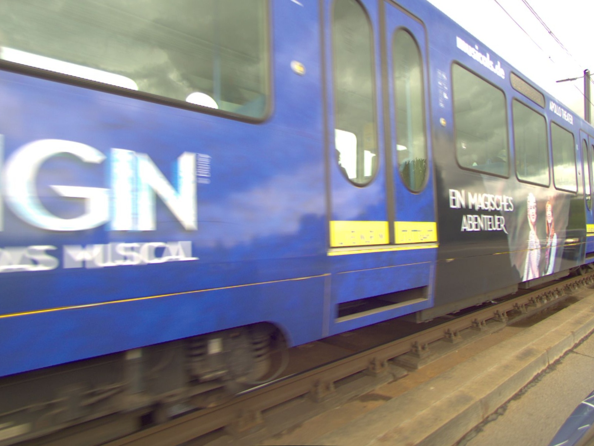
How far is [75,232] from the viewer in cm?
153

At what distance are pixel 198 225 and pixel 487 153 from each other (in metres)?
9.38

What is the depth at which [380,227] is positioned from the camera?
288 cm

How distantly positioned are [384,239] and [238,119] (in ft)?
4.83

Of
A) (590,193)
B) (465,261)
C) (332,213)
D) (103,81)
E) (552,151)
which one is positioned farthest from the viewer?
(590,193)

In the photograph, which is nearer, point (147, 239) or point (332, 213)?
point (147, 239)

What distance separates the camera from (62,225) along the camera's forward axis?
4.96ft

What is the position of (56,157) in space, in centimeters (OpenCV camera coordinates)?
(-101, -27, 154)

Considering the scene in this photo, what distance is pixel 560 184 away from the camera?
6.11m

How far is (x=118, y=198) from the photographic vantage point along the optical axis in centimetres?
164

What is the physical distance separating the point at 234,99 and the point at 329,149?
0.78 meters

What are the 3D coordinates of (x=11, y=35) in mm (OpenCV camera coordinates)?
(-1096, -691, 1409)

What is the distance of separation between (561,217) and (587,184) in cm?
201

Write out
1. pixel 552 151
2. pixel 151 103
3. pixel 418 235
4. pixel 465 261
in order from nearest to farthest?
1. pixel 151 103
2. pixel 418 235
3. pixel 465 261
4. pixel 552 151

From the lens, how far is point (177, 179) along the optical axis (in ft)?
5.99

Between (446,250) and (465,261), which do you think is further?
(465,261)

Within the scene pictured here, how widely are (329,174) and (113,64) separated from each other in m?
1.47

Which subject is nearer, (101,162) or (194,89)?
(101,162)

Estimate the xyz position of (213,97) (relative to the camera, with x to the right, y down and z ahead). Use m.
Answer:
(-0.44, -0.63, 1.93)

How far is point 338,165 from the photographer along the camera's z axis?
2.56 meters

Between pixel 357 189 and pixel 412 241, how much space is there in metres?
0.78

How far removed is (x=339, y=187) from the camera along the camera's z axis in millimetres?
2667

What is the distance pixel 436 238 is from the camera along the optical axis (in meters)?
3.36
